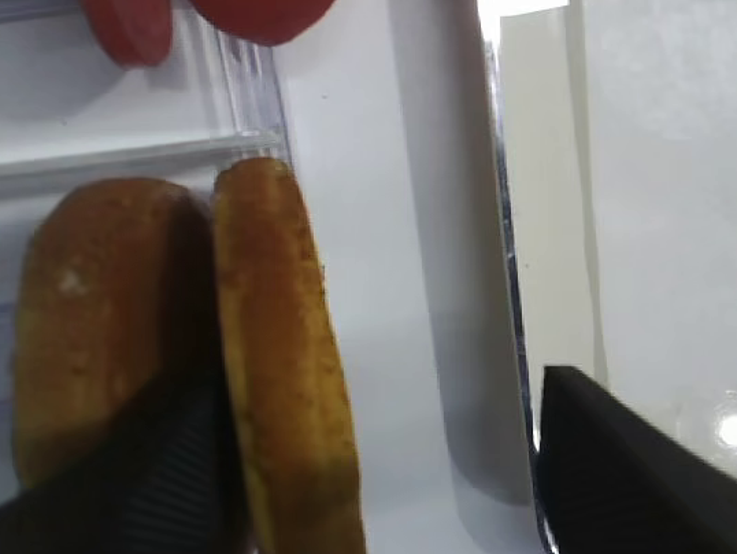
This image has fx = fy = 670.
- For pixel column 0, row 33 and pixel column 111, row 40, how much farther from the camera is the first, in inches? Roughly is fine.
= 2
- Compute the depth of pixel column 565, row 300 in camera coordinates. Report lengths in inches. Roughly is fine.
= 8
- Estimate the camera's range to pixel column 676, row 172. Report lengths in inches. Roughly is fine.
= 8
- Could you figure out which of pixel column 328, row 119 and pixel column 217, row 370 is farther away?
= pixel column 328, row 119
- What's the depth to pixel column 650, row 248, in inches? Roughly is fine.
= 8
